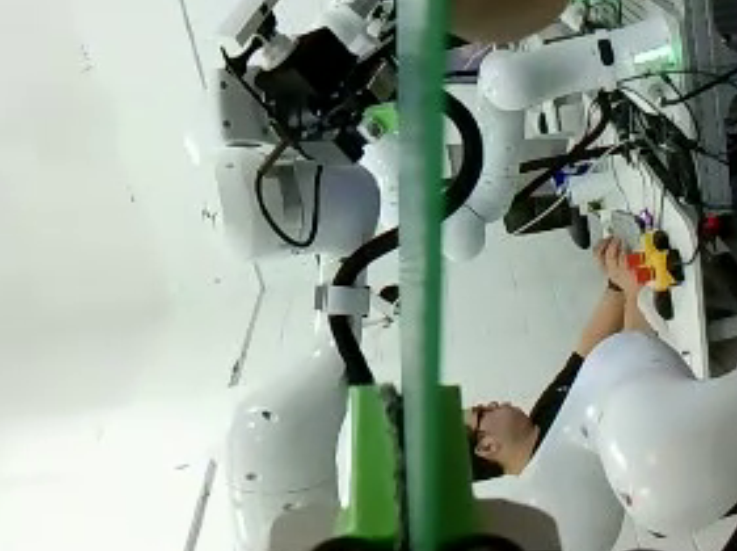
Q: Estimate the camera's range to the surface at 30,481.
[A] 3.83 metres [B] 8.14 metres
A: [A] 3.83 metres
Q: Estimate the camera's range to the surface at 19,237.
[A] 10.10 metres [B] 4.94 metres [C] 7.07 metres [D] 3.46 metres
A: [B] 4.94 metres
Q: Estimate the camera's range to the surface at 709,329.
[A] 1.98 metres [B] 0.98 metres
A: [A] 1.98 metres
